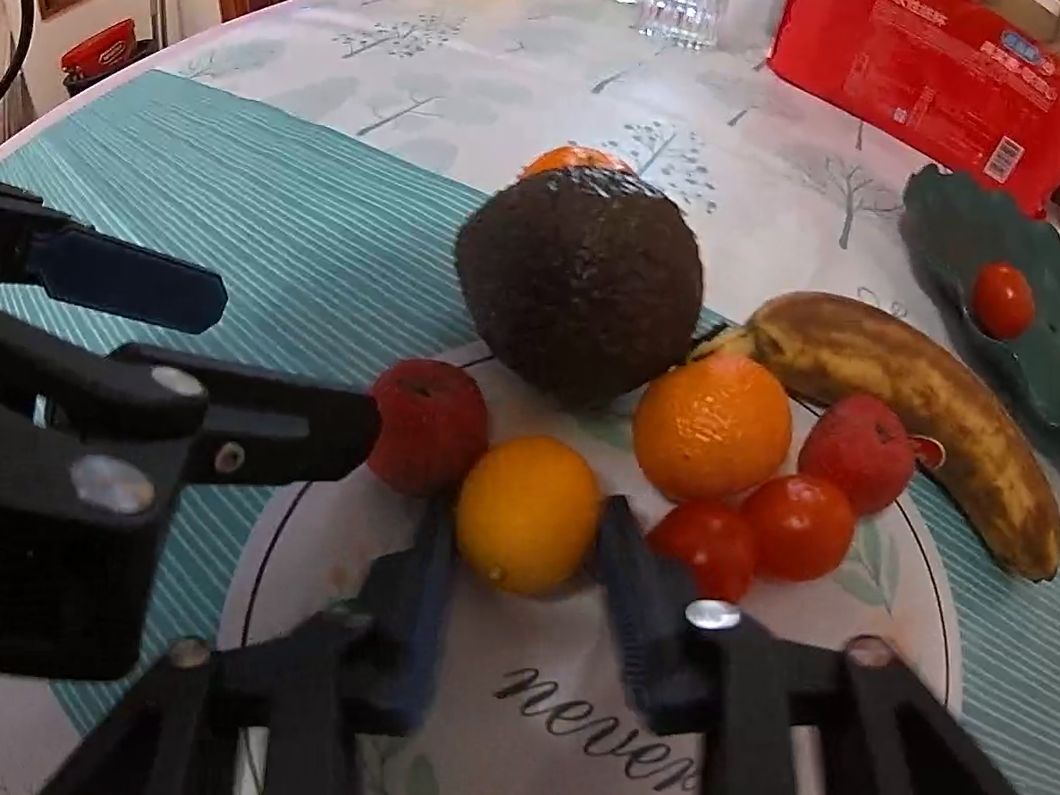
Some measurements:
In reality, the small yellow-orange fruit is 0.029 m wide.
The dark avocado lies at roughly 0.121 m from the camera.
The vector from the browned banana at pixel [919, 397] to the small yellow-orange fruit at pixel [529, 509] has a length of 0.125 m.
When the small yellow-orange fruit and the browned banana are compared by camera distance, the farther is the browned banana.
